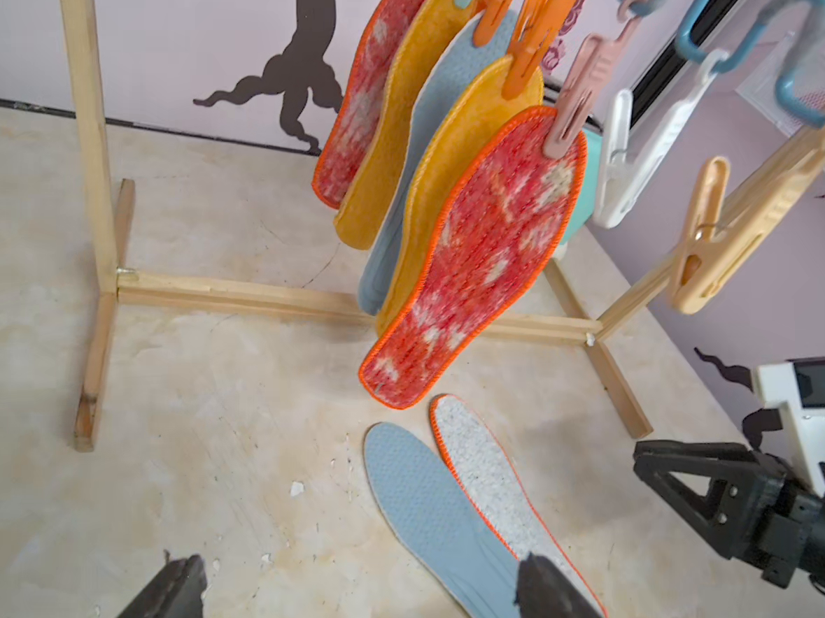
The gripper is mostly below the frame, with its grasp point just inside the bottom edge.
Please estimate the fingertips' distance from the red mottled insole near (512, 199).
about 238 mm
